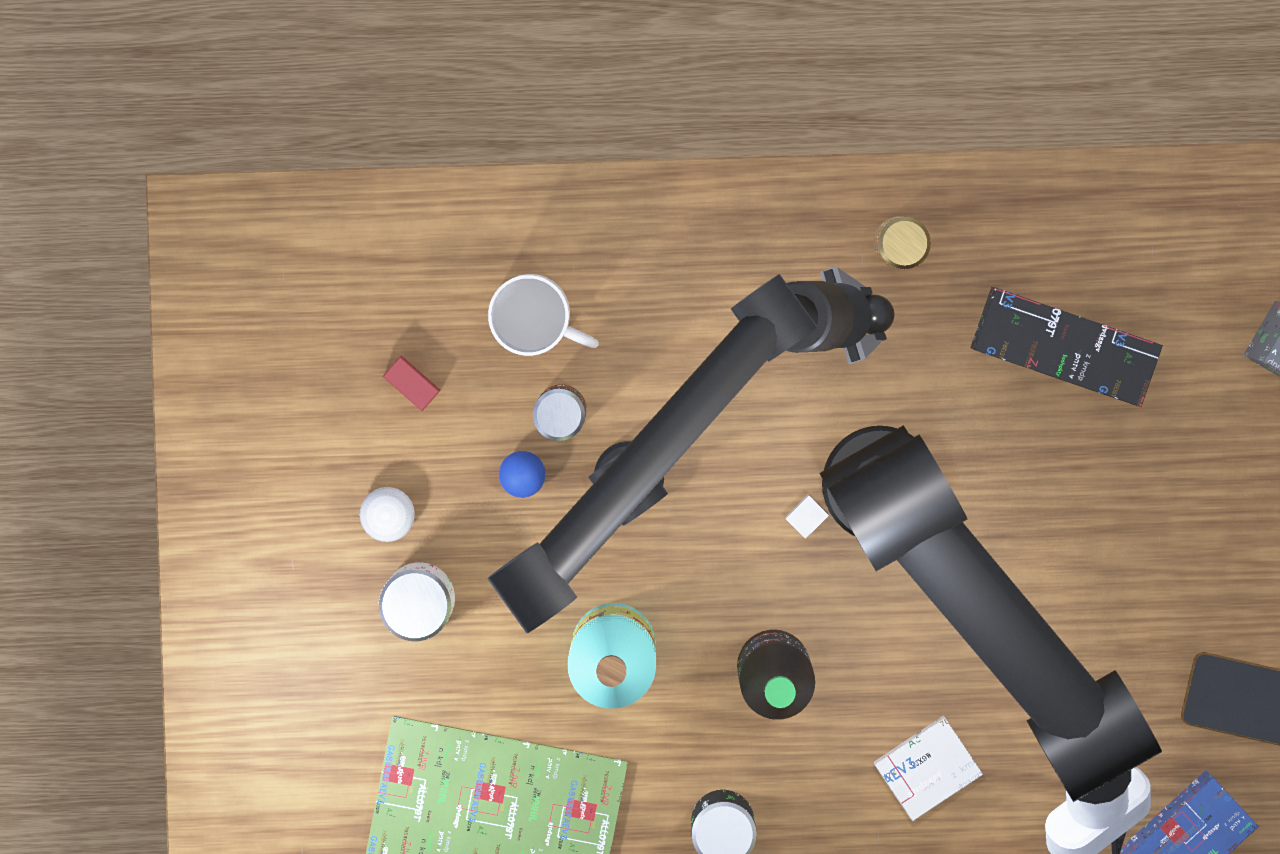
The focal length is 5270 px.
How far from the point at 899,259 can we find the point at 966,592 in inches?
19.61

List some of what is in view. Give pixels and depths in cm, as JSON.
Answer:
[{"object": "ball", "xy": [522, 474], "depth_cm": 543.2}]

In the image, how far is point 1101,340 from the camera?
5.406 meters

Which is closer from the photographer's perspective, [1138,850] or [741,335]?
[741,335]

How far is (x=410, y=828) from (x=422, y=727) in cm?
10.6

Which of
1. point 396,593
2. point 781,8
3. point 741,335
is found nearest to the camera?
point 741,335

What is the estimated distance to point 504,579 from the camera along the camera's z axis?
466.9 cm

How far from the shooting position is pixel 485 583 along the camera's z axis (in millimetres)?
5486

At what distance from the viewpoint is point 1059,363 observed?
5408 millimetres

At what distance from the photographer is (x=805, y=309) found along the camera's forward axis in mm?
4904

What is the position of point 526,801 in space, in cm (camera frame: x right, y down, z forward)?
(-11.8, 39.0, 548.5)

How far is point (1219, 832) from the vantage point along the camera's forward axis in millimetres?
5415

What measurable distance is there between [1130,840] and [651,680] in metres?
0.578

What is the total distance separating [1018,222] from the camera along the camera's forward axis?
5.468 m

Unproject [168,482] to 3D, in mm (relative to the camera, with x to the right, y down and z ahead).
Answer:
(-490, 58, 5482)

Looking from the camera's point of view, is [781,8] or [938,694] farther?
[781,8]

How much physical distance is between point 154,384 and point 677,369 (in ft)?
1.784

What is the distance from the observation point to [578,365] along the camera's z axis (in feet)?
17.964
